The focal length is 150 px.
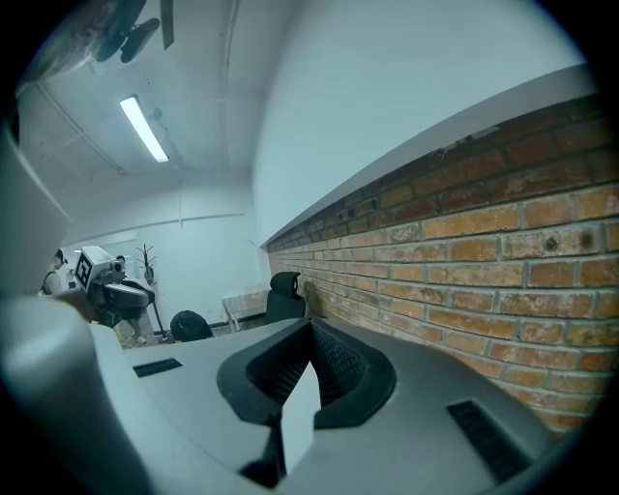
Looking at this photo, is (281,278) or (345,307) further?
(281,278)

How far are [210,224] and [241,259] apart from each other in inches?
34.34

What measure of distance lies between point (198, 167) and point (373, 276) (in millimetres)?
3469

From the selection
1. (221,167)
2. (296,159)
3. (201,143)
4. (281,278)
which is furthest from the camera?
(221,167)

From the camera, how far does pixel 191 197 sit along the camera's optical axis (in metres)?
2.237

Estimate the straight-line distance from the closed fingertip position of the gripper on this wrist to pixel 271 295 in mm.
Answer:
1138

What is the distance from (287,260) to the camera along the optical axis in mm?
1498

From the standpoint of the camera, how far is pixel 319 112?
42.0 centimetres

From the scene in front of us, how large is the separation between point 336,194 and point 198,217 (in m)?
2.822

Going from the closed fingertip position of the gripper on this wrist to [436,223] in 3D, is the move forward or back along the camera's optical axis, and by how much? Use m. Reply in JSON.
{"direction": "forward", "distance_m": 0.188}

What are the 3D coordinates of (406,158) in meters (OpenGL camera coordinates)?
(0.219, 0.204, -0.268)

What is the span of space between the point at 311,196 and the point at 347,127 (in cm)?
28.4

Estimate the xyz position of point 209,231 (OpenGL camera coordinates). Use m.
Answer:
(-1.843, 0.294, -2.361)

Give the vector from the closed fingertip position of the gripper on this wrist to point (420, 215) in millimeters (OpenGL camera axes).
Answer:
(299, 140, -225)

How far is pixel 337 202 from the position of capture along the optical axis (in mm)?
650

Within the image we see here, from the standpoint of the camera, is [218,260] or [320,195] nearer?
[320,195]

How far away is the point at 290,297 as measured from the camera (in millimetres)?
923

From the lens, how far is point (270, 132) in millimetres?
1074

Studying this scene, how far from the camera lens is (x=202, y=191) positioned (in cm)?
233.1

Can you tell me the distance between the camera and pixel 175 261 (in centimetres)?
207.0

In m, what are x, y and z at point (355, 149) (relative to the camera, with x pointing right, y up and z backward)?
(0.114, 0.248, -0.320)

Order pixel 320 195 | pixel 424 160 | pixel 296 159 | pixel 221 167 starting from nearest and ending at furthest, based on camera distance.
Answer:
pixel 424 160 → pixel 320 195 → pixel 296 159 → pixel 221 167

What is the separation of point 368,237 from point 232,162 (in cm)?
302.6

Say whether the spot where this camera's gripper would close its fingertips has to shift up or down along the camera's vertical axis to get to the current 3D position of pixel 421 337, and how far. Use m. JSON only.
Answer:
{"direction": "down", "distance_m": 0.220}

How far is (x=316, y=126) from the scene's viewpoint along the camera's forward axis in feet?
1.478

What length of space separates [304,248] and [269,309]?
564 mm

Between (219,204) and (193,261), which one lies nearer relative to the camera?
(193,261)
